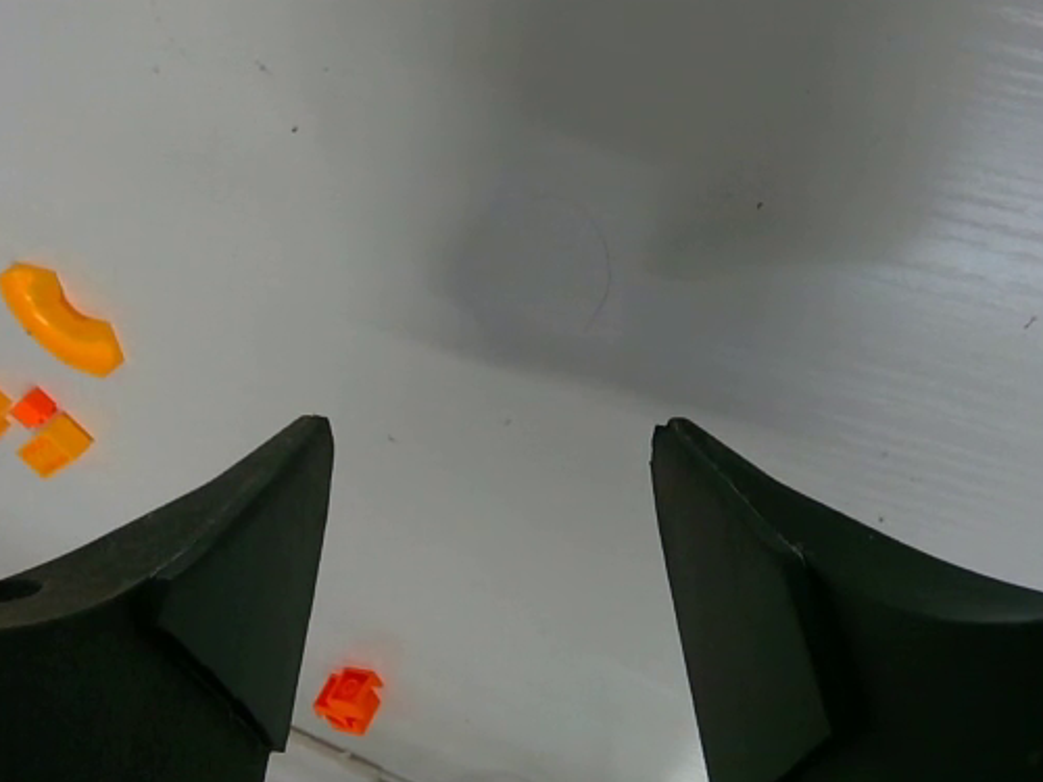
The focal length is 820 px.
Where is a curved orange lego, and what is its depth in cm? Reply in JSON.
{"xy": [84, 343], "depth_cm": 25.8}
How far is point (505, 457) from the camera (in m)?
0.221
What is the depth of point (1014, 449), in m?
0.162
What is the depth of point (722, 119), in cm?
14.6
